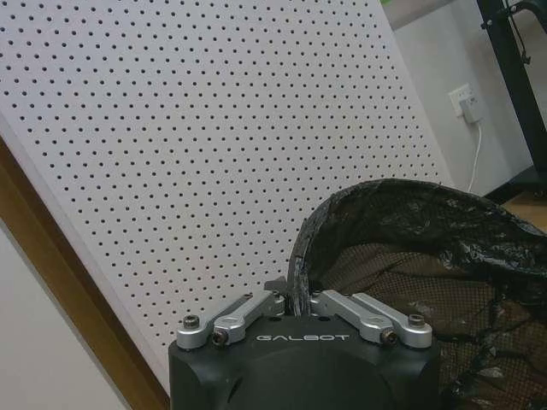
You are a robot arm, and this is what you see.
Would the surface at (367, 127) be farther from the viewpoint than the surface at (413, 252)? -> Yes.
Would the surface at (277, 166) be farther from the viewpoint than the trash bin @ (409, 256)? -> Yes.
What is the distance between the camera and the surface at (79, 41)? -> 39.1 centimeters.
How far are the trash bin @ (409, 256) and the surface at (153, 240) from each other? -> 30.7 centimeters.
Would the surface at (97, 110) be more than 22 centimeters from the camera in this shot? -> Yes.
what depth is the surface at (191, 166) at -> 43.4 centimeters.
